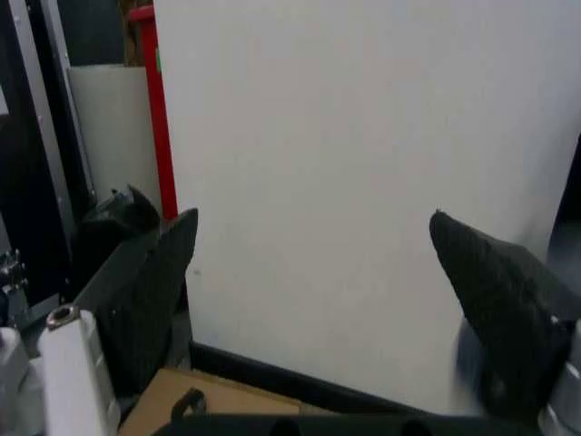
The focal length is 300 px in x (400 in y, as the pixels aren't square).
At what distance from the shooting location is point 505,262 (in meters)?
0.09

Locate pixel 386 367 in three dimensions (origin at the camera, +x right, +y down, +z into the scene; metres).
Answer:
(0.176, 0.194, 0.522)

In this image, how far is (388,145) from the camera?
42.4cm

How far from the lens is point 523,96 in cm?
36.1

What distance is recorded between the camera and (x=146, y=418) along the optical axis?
513 mm

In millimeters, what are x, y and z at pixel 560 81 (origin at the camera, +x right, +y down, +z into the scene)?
(322, -124, 346)

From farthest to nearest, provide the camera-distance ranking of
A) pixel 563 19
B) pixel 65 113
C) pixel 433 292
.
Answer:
1. pixel 65 113
2. pixel 433 292
3. pixel 563 19

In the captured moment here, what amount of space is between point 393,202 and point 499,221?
141 millimetres

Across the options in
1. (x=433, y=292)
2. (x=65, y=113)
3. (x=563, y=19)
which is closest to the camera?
(x=563, y=19)

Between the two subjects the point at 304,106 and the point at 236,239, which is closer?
the point at 304,106

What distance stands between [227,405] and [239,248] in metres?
0.21

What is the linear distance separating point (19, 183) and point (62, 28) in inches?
12.86

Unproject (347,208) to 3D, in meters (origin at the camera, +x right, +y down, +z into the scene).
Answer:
(0.095, -0.015, 0.468)

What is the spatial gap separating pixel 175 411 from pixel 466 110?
1.897 feet

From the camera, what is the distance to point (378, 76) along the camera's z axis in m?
0.41

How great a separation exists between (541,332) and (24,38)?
961mm

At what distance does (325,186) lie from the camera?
47.0 cm

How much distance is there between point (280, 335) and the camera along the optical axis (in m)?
0.58

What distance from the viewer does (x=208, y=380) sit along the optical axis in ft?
1.94

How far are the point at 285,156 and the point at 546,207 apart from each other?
361 mm

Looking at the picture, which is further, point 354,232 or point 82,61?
point 82,61

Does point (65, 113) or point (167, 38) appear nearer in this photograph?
point (167, 38)

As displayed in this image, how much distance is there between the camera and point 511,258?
0.288 feet
